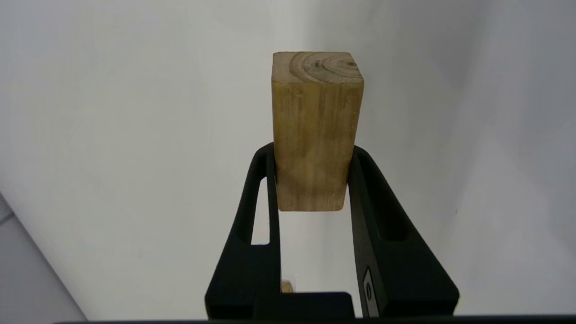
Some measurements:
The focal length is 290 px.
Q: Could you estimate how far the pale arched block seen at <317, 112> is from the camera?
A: 9.9 centimeters
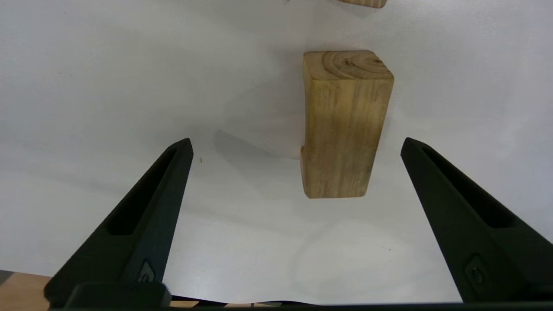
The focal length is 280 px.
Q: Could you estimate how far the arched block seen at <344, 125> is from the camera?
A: 10.7 centimeters
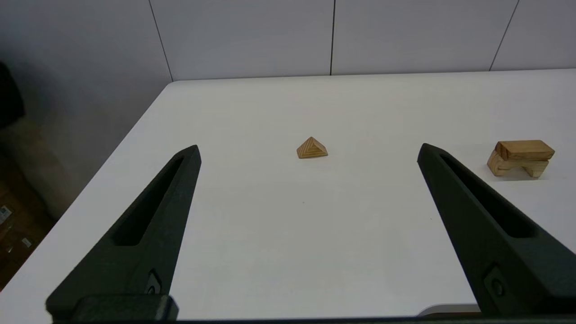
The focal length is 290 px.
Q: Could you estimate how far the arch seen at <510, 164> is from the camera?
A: 40.3 centimeters
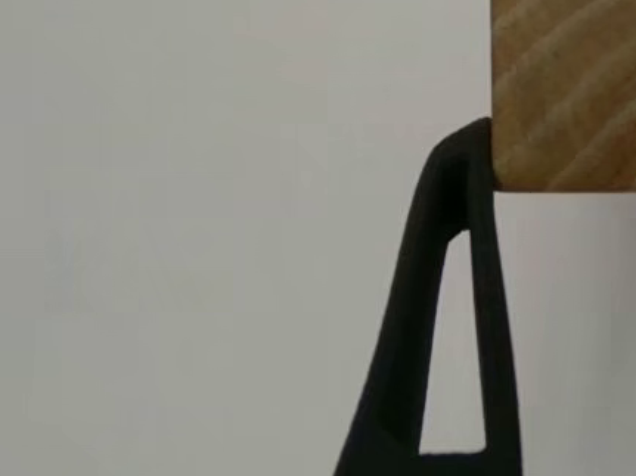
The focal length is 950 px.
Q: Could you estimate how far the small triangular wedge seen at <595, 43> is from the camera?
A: 10.3 centimeters
